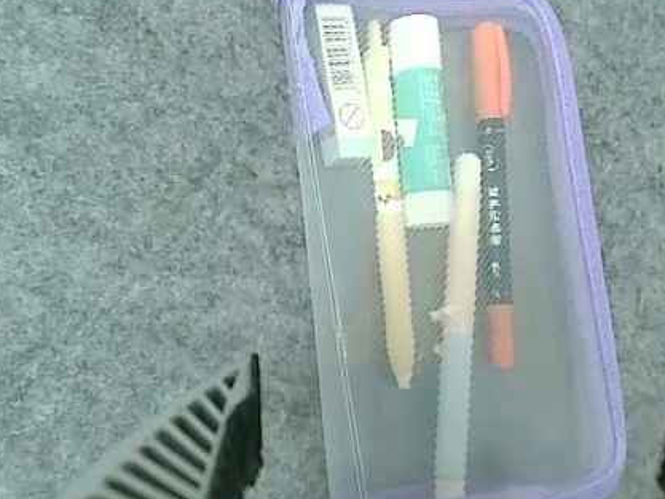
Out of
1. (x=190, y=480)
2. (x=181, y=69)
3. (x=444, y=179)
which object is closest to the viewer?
(x=190, y=480)

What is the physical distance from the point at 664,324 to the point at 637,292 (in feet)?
0.063

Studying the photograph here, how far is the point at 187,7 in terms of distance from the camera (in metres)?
0.271

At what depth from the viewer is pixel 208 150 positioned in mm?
268

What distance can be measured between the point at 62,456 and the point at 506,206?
19.4 centimetres

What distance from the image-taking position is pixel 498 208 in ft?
0.981

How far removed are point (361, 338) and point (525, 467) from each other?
0.287ft

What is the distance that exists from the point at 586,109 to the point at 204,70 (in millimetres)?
164

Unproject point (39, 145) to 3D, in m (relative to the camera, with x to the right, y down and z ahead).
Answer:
(-0.102, -0.036, 0.251)

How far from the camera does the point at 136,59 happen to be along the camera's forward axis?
0.864 ft

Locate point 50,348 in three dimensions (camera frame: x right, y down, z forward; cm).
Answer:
(-9.6, 3.4, 24.5)

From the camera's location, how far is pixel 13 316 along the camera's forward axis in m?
0.243

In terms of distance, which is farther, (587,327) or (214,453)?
(587,327)

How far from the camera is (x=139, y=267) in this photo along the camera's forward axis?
0.256 metres

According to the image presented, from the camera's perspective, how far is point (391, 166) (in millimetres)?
286

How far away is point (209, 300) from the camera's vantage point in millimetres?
262

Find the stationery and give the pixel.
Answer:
(394,279)

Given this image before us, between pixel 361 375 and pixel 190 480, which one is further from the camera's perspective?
pixel 361 375
